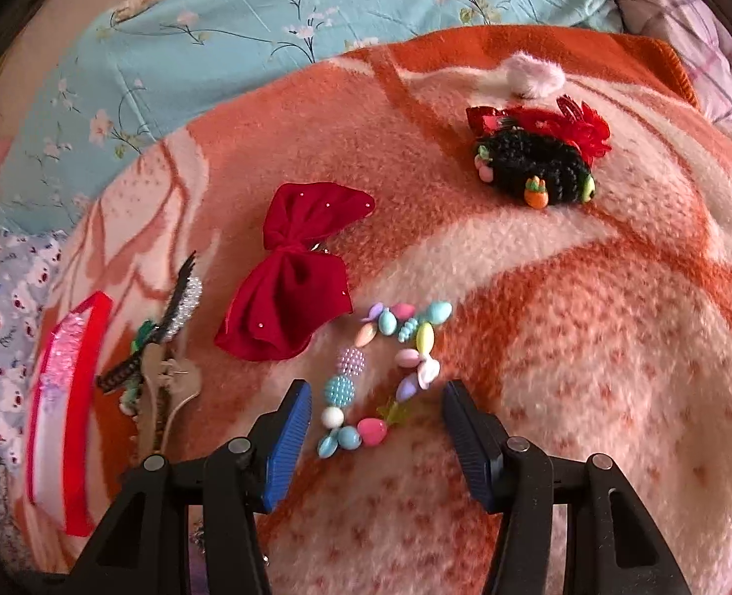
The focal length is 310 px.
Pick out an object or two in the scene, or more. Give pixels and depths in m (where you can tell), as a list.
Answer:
- black crocheted hair tie [536, 166]
- pastel bead bracelet [388, 364]
- red velvet bow [293, 286]: 0.154 m

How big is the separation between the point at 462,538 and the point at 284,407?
0.078m

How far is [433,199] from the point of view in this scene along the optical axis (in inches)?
6.45

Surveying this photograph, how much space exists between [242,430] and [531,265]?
162 millimetres

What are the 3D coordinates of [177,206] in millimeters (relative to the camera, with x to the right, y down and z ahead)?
(-243, -119, 328)

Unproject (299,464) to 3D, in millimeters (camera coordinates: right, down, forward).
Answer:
(-29, 72, 117)

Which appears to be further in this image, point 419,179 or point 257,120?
point 257,120

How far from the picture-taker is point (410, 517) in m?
0.087

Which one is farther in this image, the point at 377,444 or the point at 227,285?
the point at 227,285

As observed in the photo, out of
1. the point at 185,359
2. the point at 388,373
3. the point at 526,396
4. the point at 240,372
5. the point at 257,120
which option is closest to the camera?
the point at 526,396

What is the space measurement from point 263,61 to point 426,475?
1.561 ft

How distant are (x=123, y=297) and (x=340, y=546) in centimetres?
36.3

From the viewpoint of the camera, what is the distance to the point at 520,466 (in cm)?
6.3

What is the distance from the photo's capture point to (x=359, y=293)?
0.153 meters

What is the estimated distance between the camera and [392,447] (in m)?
0.106

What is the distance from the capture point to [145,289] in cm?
28.3

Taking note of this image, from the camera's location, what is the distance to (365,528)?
0.090 m

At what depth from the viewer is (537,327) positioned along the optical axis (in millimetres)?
110
